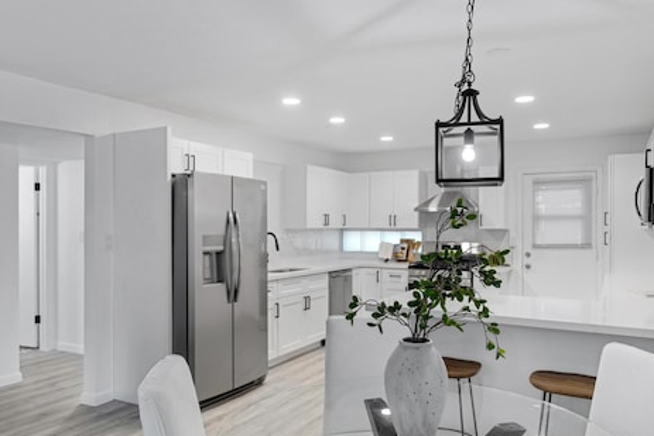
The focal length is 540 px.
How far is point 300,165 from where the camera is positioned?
6.41 metres

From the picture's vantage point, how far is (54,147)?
4.63 m

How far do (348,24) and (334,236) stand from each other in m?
4.79

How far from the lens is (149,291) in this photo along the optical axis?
405 cm

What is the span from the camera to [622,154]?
563 cm

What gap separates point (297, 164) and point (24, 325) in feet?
11.8

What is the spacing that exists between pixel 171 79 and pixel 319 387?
2319mm

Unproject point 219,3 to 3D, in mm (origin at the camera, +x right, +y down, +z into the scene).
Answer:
(-493, -986, 2482)

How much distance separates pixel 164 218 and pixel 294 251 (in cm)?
273

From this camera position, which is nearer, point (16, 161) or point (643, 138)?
point (16, 161)

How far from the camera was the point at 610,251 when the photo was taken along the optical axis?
210 inches

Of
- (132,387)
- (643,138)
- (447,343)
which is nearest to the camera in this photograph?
(447,343)

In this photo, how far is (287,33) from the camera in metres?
2.83

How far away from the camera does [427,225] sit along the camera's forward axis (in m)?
6.92

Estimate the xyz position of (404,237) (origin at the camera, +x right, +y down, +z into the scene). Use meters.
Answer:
(1.04, 0.27, 7.18)

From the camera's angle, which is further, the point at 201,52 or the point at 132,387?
the point at 132,387

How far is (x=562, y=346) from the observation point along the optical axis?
2.89 m

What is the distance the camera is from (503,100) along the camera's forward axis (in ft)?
14.3

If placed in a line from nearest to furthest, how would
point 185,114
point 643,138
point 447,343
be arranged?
1. point 447,343
2. point 185,114
3. point 643,138

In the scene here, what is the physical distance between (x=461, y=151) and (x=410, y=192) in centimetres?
465

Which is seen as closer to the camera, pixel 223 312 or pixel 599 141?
pixel 223 312

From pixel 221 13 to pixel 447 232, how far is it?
471 centimetres

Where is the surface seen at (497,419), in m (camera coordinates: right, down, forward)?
(0.65, 0.77, 2.04)
